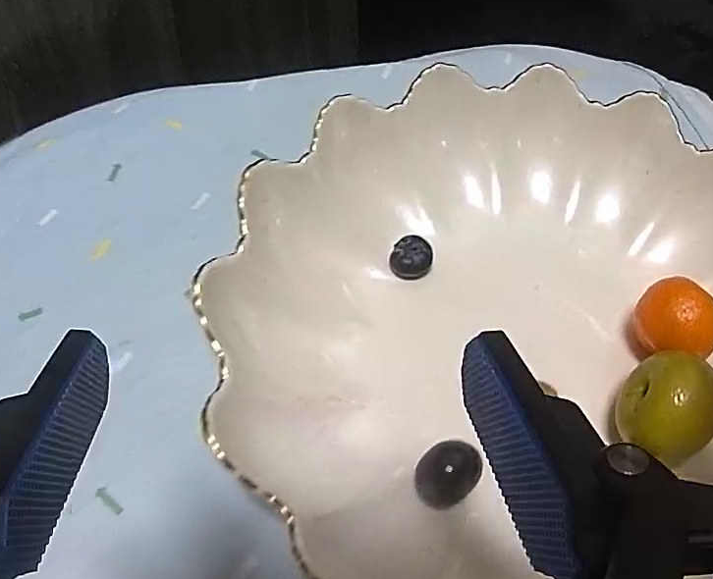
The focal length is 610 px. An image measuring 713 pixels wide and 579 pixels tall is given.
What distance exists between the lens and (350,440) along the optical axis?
0.25m

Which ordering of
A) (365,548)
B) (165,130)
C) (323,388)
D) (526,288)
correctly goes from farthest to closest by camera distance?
(165,130)
(526,288)
(323,388)
(365,548)

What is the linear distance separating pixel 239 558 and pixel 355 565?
6.7 cm

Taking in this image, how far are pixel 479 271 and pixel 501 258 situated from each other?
15 millimetres

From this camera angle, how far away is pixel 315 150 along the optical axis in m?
0.29

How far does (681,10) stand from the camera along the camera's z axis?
40.9 centimetres

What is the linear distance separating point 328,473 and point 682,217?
22.1 centimetres

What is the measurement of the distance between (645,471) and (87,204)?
0.34 metres

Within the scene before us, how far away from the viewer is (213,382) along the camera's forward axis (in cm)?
27.5

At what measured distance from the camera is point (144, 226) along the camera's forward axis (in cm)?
33.1

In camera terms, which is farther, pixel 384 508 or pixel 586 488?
pixel 384 508

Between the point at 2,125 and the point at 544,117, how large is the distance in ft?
1.40

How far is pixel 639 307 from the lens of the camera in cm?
26.1

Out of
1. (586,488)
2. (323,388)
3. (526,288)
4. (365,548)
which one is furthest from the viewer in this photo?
(526,288)

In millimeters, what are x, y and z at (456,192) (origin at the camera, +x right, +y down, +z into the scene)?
(54, -51, 321)

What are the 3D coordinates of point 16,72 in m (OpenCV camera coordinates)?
(-0.279, -0.172, 0.414)

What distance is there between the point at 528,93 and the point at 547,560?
0.28 meters

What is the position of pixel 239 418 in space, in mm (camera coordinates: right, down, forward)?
(-41, 47, 209)

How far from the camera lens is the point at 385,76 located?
410mm

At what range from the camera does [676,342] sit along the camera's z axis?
0.24 m

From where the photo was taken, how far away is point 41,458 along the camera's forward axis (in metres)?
0.08

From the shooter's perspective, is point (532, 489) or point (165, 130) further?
point (165, 130)

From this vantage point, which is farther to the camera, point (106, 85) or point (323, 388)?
point (106, 85)
